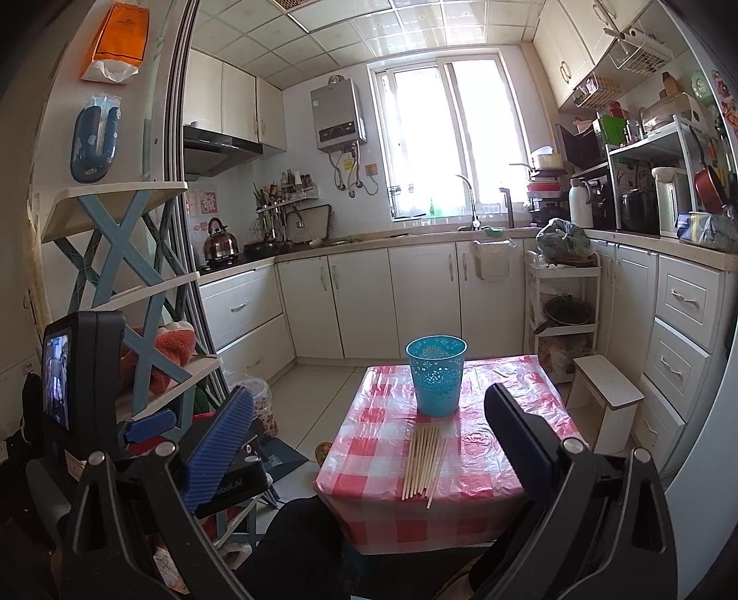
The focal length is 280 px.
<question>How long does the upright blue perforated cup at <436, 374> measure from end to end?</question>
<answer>about 19.4 cm</answer>
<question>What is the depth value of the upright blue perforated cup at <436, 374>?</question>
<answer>about 56.3 cm</answer>
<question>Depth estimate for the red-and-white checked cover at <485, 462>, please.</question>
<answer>about 43.4 cm</answer>
